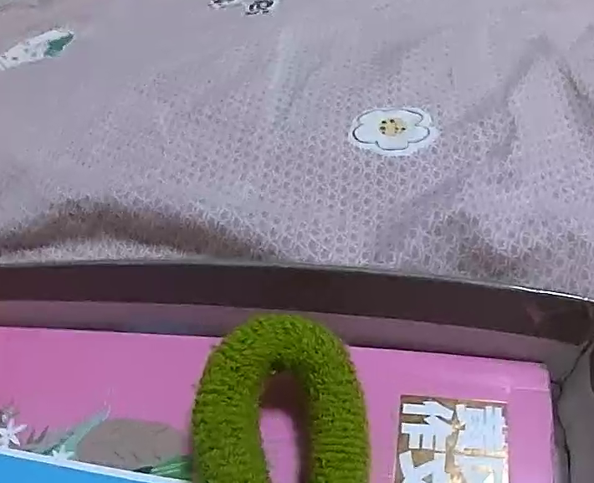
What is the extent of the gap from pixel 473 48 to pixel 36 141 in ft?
0.787

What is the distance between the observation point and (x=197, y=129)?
229 mm

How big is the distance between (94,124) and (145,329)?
138mm

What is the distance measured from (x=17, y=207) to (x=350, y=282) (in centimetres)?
16.0

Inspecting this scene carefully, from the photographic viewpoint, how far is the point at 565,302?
4.99 inches

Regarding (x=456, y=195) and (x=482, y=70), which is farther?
(x=482, y=70)

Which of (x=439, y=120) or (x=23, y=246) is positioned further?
(x=439, y=120)

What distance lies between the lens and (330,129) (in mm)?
218

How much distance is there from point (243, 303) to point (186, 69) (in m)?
0.181

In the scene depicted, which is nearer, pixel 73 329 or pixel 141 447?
pixel 141 447

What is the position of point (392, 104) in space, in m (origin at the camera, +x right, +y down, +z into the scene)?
(0.043, -0.065, 0.229)

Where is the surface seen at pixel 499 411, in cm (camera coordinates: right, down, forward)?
(5.7, 4.5, 13.0)

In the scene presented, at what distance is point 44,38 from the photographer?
375 millimetres

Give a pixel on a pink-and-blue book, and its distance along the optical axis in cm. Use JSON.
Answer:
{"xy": [468, 388], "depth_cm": 13.6}

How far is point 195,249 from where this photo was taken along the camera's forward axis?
17.9cm

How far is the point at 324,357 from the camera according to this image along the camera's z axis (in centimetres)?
12.6

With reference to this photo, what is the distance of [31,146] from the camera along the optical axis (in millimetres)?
246

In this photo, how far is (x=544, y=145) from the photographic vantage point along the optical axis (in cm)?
20.1
